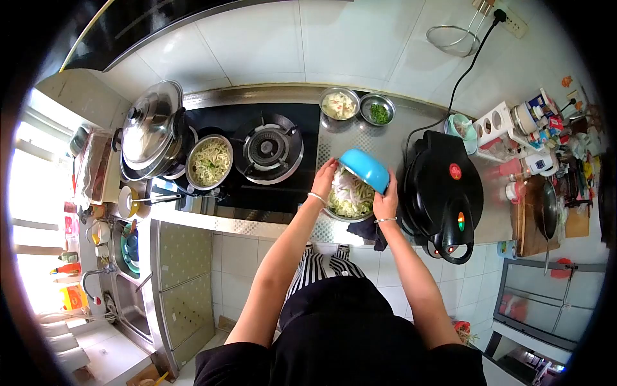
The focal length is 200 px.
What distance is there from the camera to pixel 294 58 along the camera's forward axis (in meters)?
0.520

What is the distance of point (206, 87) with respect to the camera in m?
0.639

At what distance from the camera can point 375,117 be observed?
66.4cm

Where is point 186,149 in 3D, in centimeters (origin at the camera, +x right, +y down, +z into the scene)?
(-48.4, -18.2, 61.9)

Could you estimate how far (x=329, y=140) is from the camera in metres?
0.685

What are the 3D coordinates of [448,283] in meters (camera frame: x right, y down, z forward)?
(1.176, 0.755, 1.314)

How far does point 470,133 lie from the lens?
608mm

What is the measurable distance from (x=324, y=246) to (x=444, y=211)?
3.087ft

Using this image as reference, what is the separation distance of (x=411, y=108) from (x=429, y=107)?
9.1cm

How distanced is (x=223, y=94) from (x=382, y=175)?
2.301 ft

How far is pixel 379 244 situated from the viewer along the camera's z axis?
60.5cm

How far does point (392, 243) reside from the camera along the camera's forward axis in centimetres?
44.2

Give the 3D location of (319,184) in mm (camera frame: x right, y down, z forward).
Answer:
(12, -32, 464)

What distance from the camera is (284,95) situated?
2.279 ft

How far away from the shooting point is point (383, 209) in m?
0.474
